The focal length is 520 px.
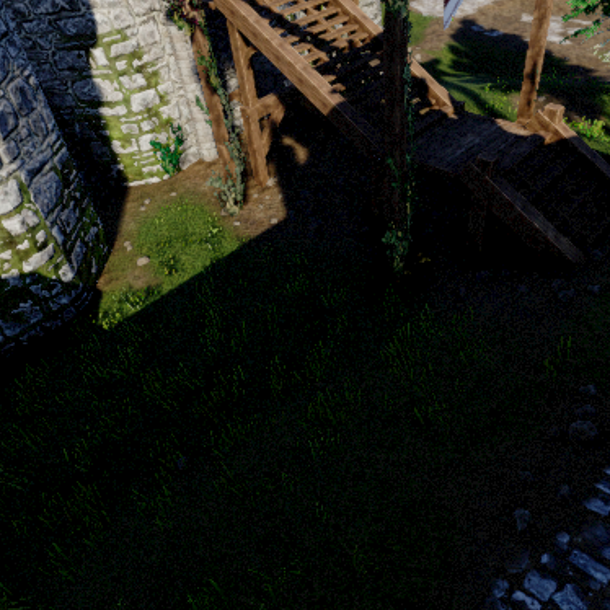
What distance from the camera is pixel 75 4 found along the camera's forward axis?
14504mm

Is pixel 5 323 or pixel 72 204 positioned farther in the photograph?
pixel 72 204

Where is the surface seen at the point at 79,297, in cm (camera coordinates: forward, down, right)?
(1331, -20, -563)

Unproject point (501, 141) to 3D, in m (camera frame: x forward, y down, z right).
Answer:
(12.49, -3.99, 4.78)

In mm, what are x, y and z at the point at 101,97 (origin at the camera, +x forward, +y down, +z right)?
(16181, -6343, -6145)

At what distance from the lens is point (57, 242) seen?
12448mm

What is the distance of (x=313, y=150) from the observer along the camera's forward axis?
17.7 m

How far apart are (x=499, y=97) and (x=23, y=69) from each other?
44.3 ft

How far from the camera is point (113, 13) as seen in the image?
1483 cm

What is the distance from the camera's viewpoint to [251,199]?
54.2ft

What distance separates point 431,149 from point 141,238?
8.64 meters

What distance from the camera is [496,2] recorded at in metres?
27.4

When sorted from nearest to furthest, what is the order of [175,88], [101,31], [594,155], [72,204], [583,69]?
[594,155] → [72,204] → [101,31] → [175,88] → [583,69]

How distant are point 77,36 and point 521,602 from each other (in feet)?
55.2

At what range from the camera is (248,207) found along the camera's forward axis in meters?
16.2

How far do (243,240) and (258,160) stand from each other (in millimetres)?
3242

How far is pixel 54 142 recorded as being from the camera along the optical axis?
500 inches

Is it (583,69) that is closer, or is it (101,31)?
(101,31)

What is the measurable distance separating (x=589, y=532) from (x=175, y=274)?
37.3 feet

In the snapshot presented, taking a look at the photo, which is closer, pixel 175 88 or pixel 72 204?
pixel 72 204

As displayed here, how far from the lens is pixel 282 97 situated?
16.0 metres

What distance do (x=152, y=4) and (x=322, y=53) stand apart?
5.60 meters

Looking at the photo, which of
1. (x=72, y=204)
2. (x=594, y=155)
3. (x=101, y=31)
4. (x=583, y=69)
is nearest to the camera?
(x=594, y=155)
